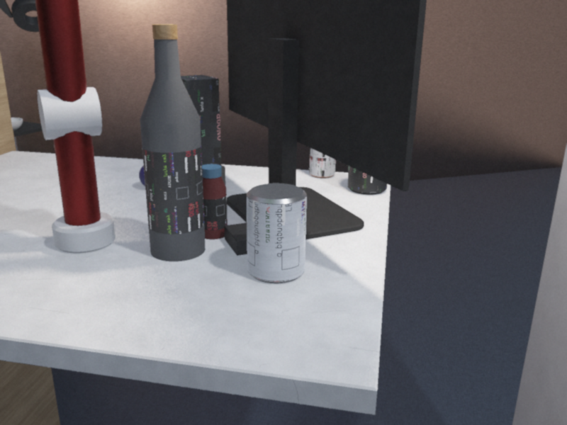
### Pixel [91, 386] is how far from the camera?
It's 180.2 cm away.

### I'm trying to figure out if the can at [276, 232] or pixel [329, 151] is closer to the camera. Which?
The can at [276, 232] is closer to the camera.

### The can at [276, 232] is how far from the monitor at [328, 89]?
approx 21.9 cm

